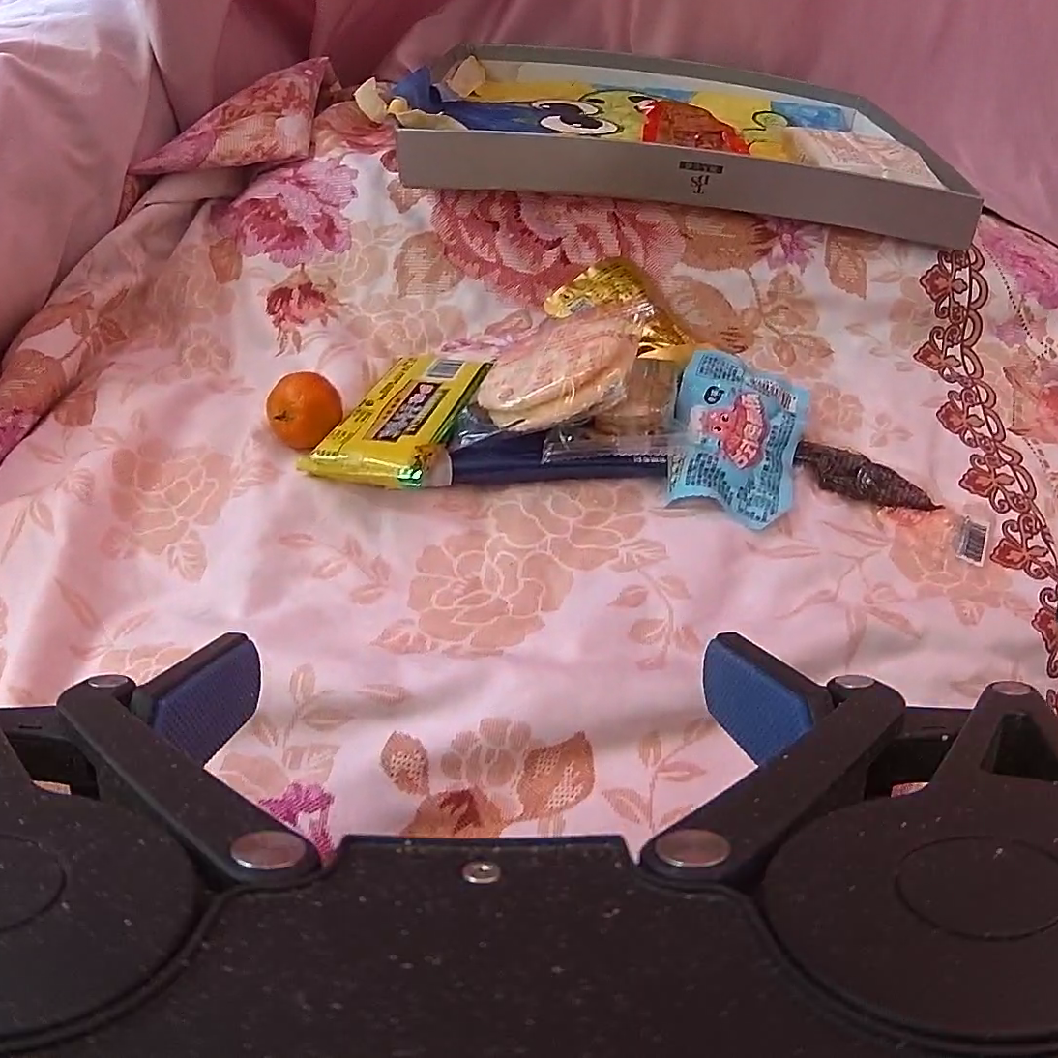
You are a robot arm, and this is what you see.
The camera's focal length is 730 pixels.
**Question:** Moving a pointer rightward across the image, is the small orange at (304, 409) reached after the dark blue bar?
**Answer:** no

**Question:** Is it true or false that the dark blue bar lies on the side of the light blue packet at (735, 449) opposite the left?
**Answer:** false

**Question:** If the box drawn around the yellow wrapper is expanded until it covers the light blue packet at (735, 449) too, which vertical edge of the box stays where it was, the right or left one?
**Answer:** left

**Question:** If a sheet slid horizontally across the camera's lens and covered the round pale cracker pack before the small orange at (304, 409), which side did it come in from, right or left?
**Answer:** right

